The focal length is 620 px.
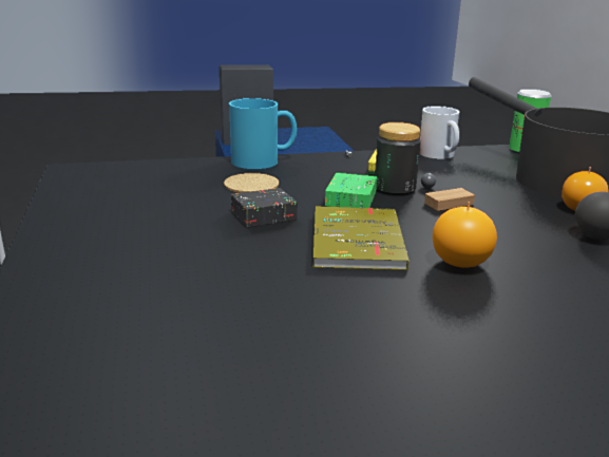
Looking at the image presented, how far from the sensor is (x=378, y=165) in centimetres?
101.6

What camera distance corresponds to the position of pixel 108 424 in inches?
20.12

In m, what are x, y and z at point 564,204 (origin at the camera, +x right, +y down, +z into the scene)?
(0.427, -0.040, 0.999)

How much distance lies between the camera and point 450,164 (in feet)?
3.895

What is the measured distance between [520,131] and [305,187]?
49.8 centimetres

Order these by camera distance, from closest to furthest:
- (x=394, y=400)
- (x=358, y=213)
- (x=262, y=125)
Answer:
(x=394, y=400), (x=358, y=213), (x=262, y=125)

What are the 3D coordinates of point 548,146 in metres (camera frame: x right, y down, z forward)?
(0.404, -0.137, 1.012)

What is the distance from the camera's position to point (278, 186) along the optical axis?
1.049m

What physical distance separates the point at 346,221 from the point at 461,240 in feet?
0.632

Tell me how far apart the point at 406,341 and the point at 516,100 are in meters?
0.706

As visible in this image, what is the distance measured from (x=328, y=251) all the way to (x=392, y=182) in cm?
26.8

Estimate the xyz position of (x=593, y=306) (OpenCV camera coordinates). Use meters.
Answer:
(0.333, 0.090, 0.696)

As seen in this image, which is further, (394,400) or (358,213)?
(358,213)

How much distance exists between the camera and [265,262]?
787 mm

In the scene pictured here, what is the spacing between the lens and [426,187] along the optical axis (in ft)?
3.439

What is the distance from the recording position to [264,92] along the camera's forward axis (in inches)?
94.84

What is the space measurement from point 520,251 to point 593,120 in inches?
17.93

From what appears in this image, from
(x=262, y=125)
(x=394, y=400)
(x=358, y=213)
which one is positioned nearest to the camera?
(x=394, y=400)

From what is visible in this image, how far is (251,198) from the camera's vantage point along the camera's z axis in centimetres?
91.1

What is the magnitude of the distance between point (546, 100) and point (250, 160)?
1.963 ft

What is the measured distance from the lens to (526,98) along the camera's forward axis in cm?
121.9

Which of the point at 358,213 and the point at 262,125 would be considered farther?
the point at 262,125
